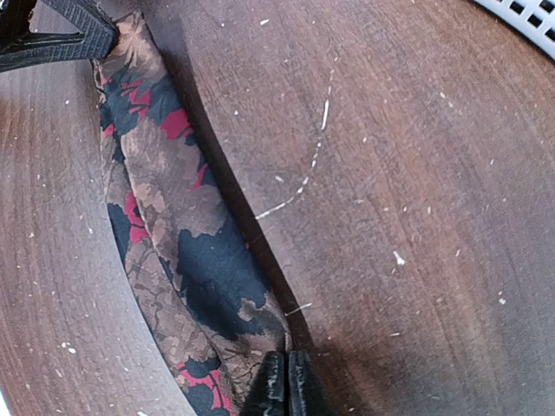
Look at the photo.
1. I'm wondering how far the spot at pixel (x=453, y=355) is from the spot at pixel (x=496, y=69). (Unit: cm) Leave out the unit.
12.5
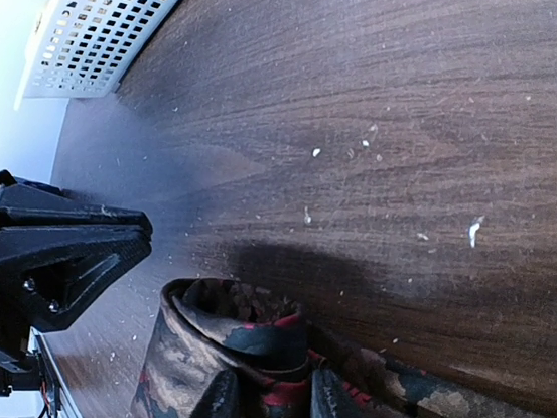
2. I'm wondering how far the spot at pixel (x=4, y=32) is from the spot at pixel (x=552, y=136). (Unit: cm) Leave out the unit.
88.4
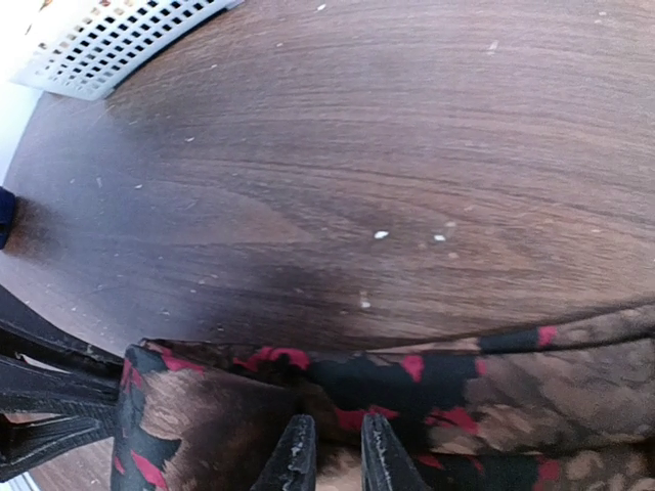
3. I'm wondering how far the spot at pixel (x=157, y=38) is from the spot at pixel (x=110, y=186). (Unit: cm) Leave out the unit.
12.3
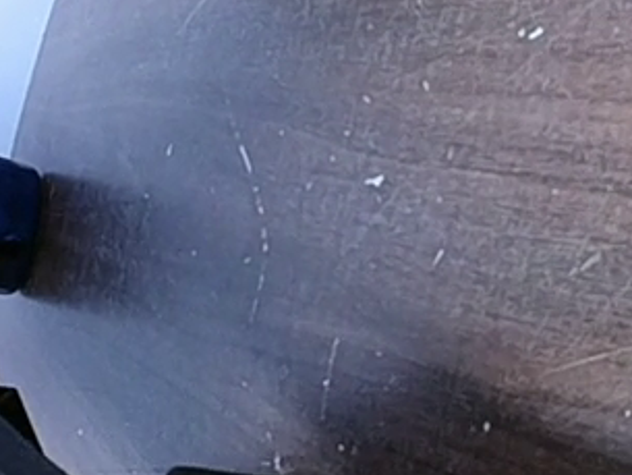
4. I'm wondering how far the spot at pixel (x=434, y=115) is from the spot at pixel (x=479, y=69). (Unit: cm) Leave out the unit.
1.4
